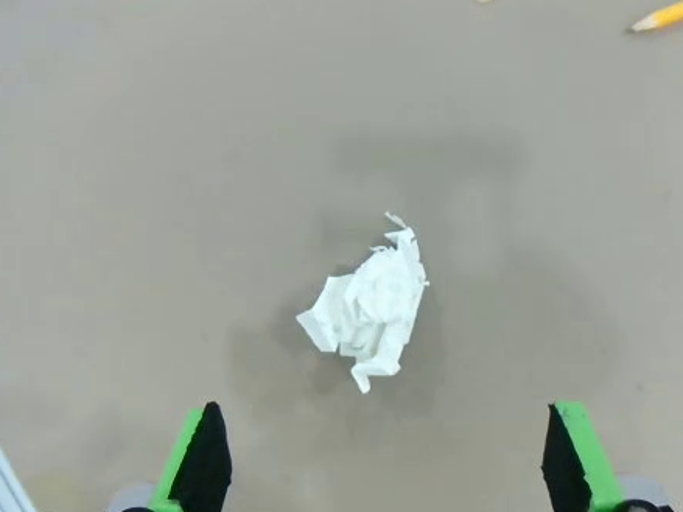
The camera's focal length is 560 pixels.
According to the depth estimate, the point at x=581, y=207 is 0.23 m from the camera.
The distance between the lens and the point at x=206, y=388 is 0.25 m.
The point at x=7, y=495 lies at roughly 0.44 m from the camera.
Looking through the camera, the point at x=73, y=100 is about 0.26 m away.
